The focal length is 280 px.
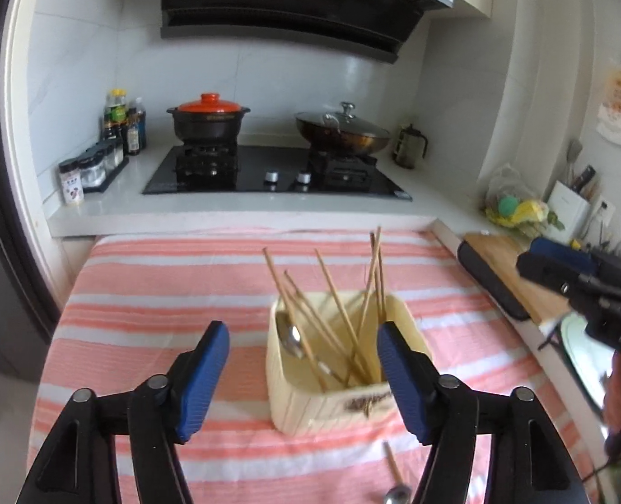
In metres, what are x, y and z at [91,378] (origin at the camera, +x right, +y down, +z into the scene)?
(-0.299, 0.173, 0.264)

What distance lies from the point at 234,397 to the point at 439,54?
1326 mm

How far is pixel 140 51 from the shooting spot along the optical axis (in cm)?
68.6

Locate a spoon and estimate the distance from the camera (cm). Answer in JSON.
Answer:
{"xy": [394, 479], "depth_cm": 24.2}

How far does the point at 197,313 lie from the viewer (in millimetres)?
405

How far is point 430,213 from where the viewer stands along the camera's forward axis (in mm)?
751

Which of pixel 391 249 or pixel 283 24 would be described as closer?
pixel 391 249

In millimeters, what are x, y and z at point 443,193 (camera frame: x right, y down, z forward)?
(495, -218, 937)

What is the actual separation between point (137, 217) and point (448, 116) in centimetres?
109.1

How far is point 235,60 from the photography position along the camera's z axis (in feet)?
2.733

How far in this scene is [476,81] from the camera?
0.729m

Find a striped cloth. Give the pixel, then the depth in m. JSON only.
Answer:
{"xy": [159, 308], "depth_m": 0.395}

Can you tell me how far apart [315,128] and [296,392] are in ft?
2.342

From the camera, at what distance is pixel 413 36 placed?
35.30 inches

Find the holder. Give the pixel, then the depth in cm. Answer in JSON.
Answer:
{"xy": [330, 402], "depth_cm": 22.2}

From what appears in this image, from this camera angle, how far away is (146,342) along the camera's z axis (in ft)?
1.113

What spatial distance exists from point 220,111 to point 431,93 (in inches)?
34.40

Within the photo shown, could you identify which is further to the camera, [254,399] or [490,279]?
[490,279]

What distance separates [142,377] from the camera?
0.294m

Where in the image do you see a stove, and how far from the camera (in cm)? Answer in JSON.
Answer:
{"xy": [276, 177], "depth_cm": 70.7}

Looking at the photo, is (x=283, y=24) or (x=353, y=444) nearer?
(x=353, y=444)
